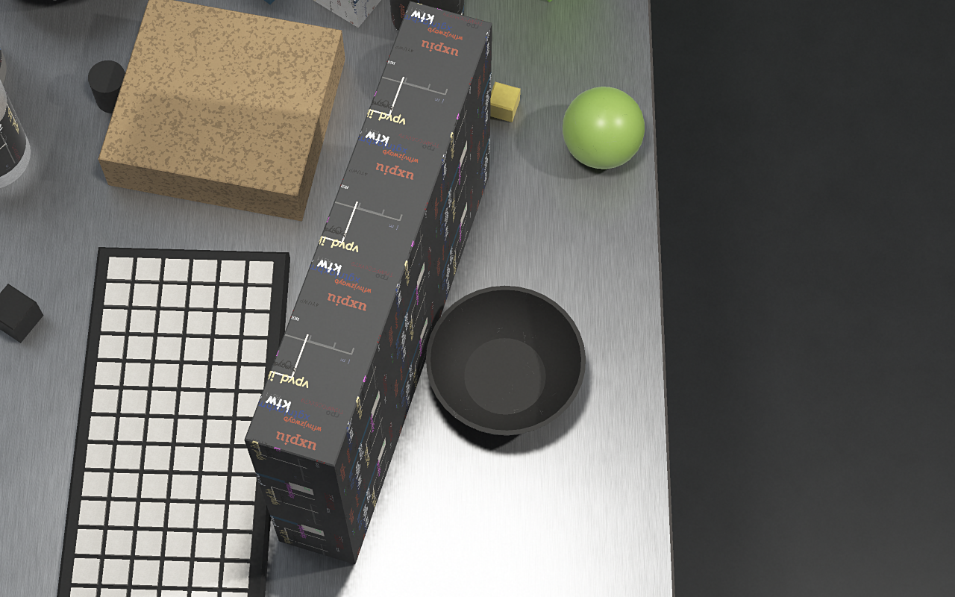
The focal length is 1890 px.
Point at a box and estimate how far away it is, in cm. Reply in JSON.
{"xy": [376, 286], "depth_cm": 106.6}
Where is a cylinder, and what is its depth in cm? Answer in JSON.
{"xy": [106, 83], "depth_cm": 131.5}
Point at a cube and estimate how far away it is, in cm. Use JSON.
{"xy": [504, 101], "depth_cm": 132.3}
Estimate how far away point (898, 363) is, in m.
2.06
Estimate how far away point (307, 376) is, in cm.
104.4
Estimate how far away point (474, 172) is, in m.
1.24
